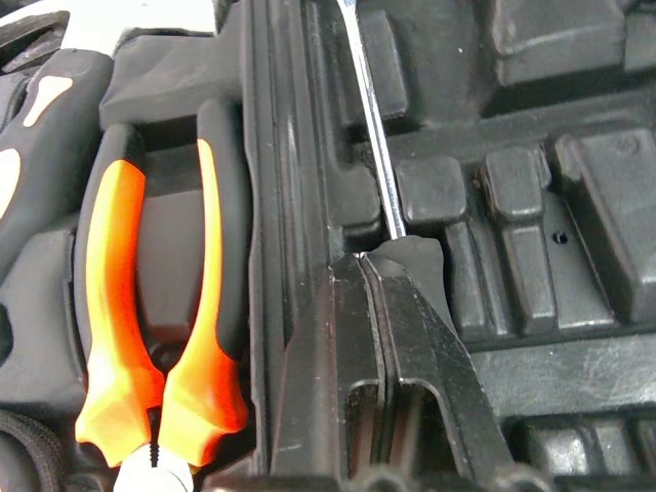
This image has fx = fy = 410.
distance from camera to the spot at pixel [602, 67] (m) = 0.11
the spot at pixel [327, 174] depth (from camera) (m) = 0.11
the spot at pixel [457, 217] camera range (m) = 0.10
